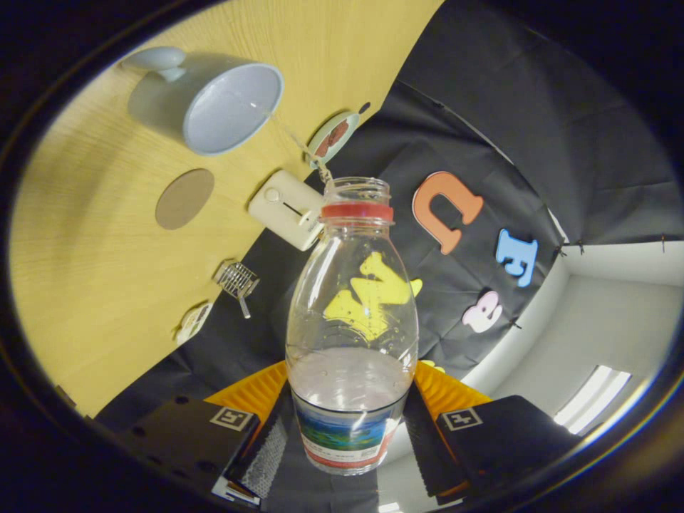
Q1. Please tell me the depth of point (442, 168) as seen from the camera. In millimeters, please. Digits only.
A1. 813

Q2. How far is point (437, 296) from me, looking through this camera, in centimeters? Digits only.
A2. 94.8

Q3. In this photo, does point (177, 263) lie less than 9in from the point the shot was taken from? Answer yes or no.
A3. No.

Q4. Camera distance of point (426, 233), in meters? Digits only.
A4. 0.873

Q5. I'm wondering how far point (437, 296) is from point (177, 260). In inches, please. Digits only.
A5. 37.5

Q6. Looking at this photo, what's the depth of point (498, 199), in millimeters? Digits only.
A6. 867

